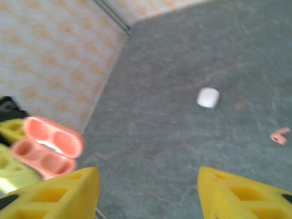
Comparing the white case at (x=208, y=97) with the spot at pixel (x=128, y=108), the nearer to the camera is the white case at (x=208, y=97).
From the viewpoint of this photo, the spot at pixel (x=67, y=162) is 15.2 centimeters away.
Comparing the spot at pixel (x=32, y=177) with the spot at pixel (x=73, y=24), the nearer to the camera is the spot at pixel (x=32, y=177).
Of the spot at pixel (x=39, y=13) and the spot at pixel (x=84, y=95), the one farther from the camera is the spot at pixel (x=84, y=95).
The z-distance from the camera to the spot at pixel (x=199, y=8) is 57.5 centimeters.
